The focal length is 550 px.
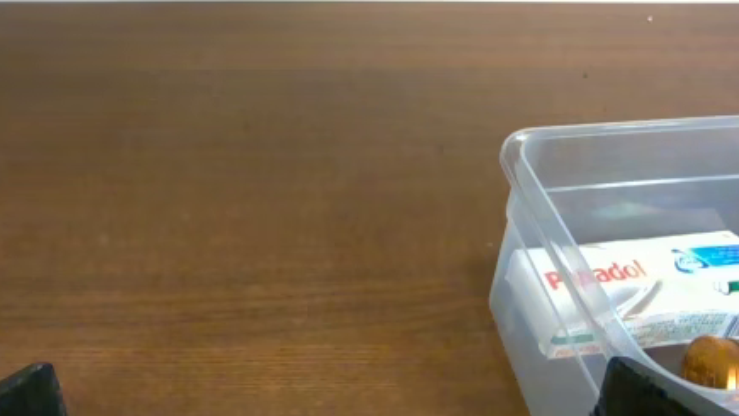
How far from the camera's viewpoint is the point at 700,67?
0.514 meters

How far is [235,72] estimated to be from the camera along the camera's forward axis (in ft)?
1.516

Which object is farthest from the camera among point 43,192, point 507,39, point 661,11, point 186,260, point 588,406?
point 661,11

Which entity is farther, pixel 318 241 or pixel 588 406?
pixel 318 241

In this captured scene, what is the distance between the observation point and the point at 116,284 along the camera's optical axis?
0.290 meters

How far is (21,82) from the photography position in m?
0.432

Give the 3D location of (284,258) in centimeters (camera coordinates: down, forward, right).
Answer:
(2.9, 31.2, -4.9)

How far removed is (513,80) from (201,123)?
10.30 inches

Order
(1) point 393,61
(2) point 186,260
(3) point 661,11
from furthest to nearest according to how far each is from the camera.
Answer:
(3) point 661,11 > (1) point 393,61 > (2) point 186,260

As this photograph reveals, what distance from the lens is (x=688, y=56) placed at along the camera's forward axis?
20.78 inches

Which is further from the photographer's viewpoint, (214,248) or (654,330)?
(214,248)

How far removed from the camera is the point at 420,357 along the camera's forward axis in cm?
27.2

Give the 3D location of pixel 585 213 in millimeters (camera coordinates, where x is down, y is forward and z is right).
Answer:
(2, 278, 106)

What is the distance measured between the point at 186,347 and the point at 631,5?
0.589m

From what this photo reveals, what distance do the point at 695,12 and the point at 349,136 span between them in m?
0.453

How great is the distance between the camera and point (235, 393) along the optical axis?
25.0 cm

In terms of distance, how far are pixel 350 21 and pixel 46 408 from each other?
0.511 m

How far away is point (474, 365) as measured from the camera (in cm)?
27.0

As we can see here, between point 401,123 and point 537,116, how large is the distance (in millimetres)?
108

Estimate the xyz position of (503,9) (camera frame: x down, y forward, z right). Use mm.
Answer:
(-211, 587, 141)

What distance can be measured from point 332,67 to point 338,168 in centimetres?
14.1

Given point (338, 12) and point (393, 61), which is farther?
point (338, 12)

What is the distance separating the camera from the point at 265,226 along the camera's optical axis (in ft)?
1.079
